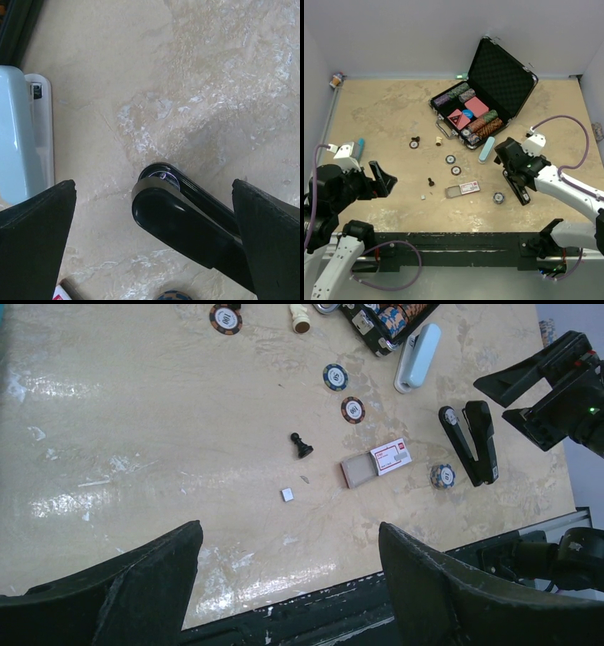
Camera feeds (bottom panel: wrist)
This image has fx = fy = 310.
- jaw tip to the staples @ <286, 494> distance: 0.229 m
